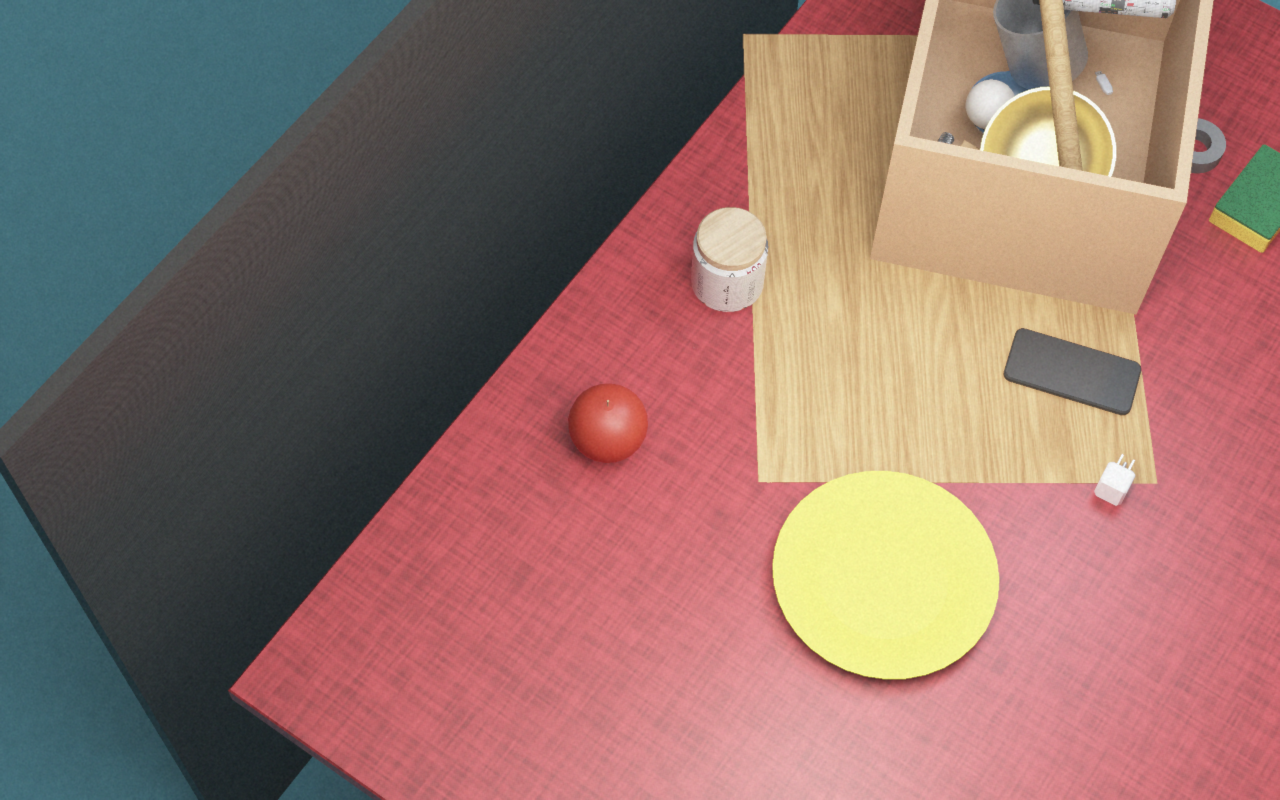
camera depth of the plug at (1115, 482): 2.08 m
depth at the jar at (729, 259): 2.13 m
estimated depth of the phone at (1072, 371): 2.17 m
